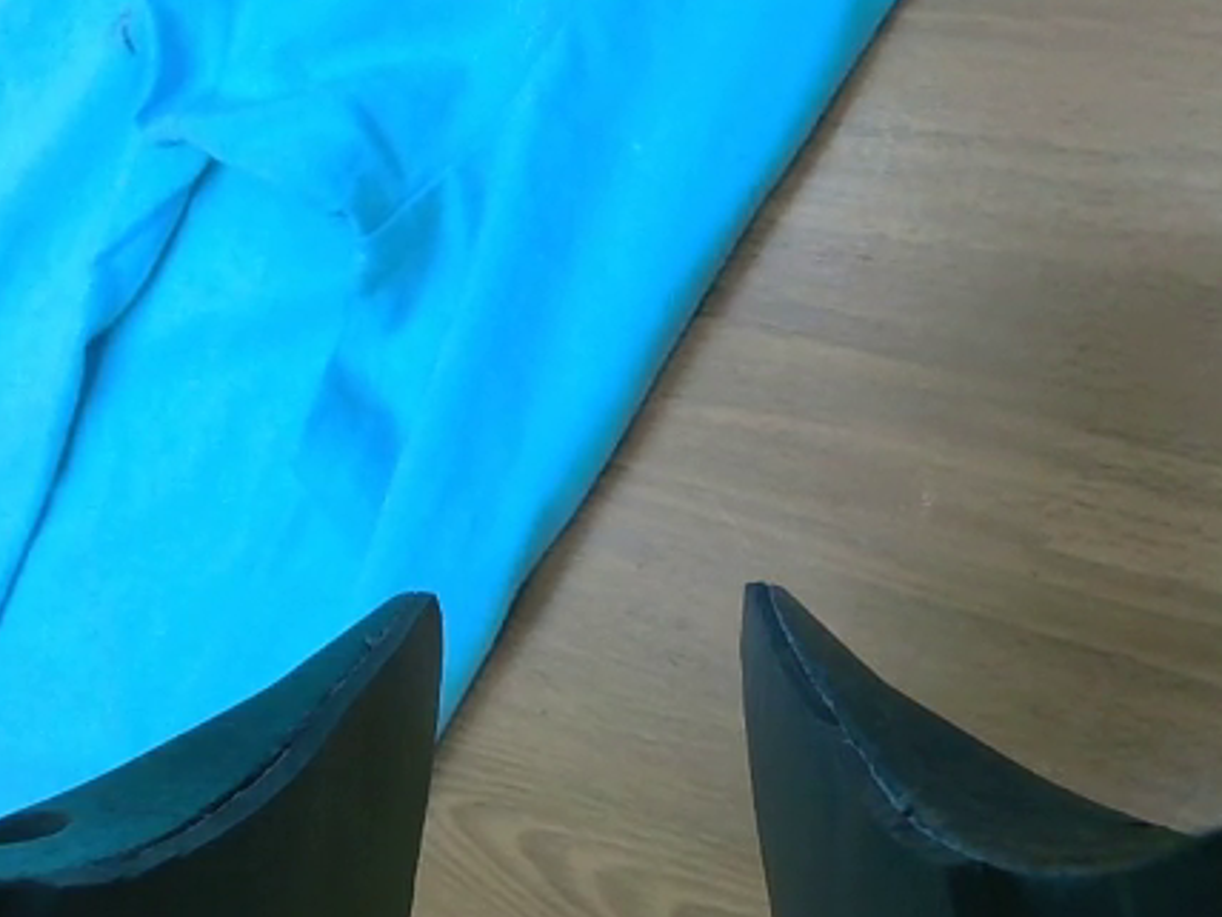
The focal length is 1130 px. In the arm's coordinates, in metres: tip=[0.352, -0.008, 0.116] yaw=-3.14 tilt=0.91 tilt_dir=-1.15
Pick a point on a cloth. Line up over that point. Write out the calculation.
Cloth: pixel (378, 101)
Spot straight below the gripper: (811, 535)
Error right in the image ≈ -0.094 m
Error up in the image ≈ 0.095 m
Image right, in the arm's axes = (cos(yaw), sin(yaw)) = (cos(-3.14), sin(-3.14)) = (-1.000, -0.002)
Image up, in the arm's axes = (-sin(yaw), cos(yaw)) = (0.002, -1.000)
Move = error right × image right + error up × image up = -0.094 × (-1.000, -0.002) + 0.095 × (0.002, -1.000) = (0.094, -0.095) m
New position = tip + move = (0.352, -0.008) + (0.094, -0.095) = (0.446, -0.103) m
Distance to move = √(0.094² + (-0.095)²) = 0.134 m
Lined up to begin with (within 0.02 m)? 0.134 ≥ 0.02, so no
